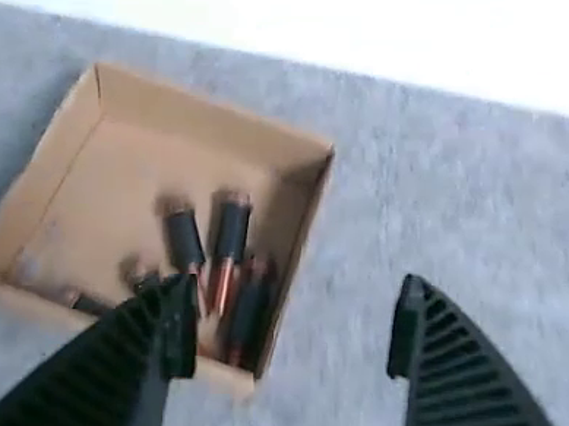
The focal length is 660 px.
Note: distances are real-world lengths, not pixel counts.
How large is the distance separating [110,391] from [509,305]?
1.185 feet

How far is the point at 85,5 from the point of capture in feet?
1.494

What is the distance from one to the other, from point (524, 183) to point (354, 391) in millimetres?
192

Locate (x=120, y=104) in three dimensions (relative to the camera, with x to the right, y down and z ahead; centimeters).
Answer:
(-10.3, -6.8, 40.9)

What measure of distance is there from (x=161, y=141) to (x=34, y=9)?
5.73 inches

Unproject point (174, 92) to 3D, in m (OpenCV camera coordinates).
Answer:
(-0.065, -0.071, 0.383)

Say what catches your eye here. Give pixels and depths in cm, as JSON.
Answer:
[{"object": "box", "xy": [117, 176], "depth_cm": 40.7}]

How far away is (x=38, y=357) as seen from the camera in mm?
354

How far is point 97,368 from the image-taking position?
0.099 m

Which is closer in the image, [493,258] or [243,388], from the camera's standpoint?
[243,388]

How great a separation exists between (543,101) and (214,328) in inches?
11.97

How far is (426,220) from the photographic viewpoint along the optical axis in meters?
0.434

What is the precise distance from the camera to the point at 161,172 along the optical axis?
0.414 m

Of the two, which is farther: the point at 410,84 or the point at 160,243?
the point at 410,84

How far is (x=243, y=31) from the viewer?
46.4 centimetres

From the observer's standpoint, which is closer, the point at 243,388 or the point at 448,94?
the point at 243,388

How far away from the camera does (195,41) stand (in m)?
0.471

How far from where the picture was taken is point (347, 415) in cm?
37.0
